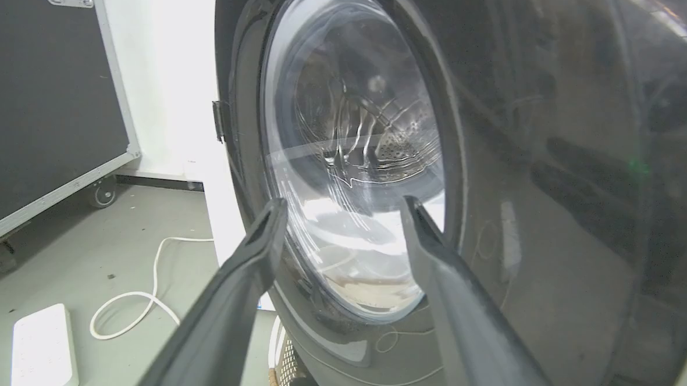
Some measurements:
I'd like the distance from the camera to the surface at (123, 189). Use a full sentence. The image puts the surface at (123, 189) at a depth of 117.9 cm.
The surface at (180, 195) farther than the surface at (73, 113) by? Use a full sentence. Taking the surface at (73, 113) as the reference, the surface at (180, 195) is farther away by 29.5 cm.
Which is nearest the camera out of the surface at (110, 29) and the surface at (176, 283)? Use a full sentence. Comparing how far the surface at (110, 29) and the surface at (176, 283) are from the camera, the nearer is the surface at (176, 283).
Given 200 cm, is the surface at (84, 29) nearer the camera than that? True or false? true
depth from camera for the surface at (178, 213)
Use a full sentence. The distance between the lens and the surface at (178, 213) is 103.5 cm.
